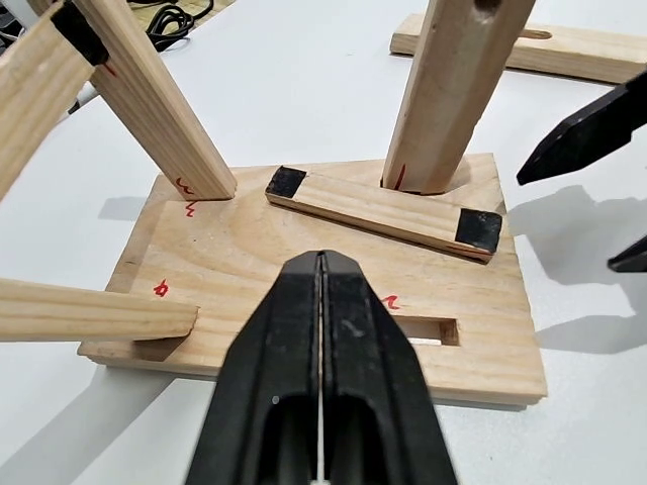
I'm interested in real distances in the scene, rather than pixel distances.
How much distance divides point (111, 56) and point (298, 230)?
0.399ft

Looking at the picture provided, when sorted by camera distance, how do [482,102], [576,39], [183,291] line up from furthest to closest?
[576,39], [183,291], [482,102]

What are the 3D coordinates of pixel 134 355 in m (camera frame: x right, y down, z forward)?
(-0.101, 0.057, 0.167)

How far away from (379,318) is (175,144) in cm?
16.9

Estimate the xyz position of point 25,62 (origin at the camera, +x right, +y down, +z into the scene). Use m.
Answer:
(-0.107, -0.068, 0.108)

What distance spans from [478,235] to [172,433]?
196 millimetres

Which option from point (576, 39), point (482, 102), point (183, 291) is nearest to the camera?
point (482, 102)

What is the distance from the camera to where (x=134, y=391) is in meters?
0.184

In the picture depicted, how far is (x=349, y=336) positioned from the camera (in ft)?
0.203

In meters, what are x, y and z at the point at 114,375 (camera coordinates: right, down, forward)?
(-0.129, 0.078, 0.192)

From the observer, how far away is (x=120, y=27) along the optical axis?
130 mm

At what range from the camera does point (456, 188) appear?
0.185 metres

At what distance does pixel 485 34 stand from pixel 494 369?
137mm

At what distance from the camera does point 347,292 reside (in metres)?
0.071

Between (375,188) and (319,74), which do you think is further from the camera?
(319,74)

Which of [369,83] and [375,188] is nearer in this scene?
[375,188]

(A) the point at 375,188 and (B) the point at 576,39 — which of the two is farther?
(B) the point at 576,39

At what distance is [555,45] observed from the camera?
244 millimetres

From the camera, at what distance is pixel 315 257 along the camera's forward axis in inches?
3.48

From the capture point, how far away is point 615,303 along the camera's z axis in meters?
0.162

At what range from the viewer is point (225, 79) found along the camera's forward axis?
33.1cm

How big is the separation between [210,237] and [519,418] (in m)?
0.194

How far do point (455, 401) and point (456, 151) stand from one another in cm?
12.7
